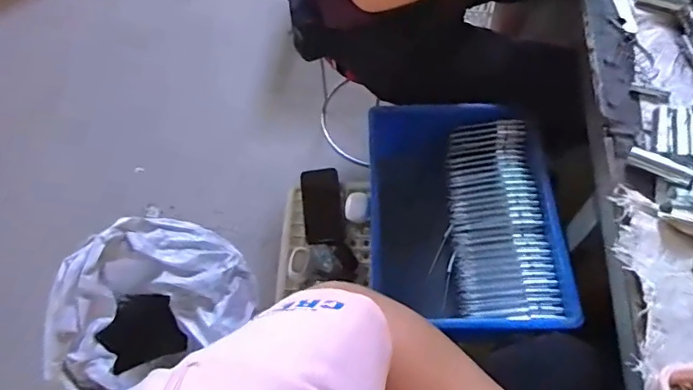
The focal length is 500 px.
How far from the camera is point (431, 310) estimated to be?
33.13 inches

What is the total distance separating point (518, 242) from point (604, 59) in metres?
0.30

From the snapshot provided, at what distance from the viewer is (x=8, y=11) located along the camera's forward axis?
1.79 m

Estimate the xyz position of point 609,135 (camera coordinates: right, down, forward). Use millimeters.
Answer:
(343, -77, 648)

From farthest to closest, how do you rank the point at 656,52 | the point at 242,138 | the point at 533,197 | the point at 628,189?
the point at 242,138
the point at 533,197
the point at 656,52
the point at 628,189

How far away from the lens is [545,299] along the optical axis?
2.427 ft

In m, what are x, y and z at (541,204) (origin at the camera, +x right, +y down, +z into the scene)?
(0.319, 0.015, 0.816)

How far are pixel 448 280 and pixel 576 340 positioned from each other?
243 millimetres

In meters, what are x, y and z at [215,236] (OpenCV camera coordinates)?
(-0.247, 0.078, 0.932)

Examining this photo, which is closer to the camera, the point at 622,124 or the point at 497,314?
the point at 622,124

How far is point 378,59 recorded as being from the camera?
1.01 m

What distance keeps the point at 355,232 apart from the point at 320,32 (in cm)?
39.6

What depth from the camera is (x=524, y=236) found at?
0.80m

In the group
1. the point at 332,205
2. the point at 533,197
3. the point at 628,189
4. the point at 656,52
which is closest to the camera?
the point at 628,189

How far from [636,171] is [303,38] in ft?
2.14

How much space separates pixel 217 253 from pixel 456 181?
17.70 inches

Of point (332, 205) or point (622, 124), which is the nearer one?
point (622, 124)

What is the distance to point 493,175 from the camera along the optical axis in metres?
0.87

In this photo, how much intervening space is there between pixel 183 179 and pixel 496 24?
3.197 ft

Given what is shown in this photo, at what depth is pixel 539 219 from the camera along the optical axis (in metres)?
0.81

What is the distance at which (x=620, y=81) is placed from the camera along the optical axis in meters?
0.69

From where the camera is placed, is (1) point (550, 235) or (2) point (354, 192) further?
(2) point (354, 192)

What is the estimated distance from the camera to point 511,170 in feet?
2.84
